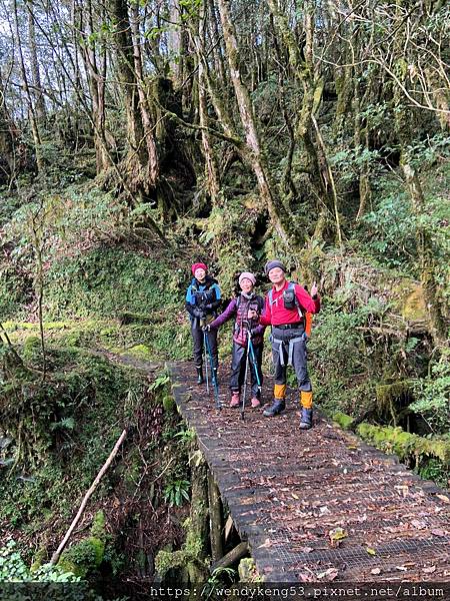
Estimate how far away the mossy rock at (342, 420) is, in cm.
747.3
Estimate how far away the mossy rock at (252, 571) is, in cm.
468.0
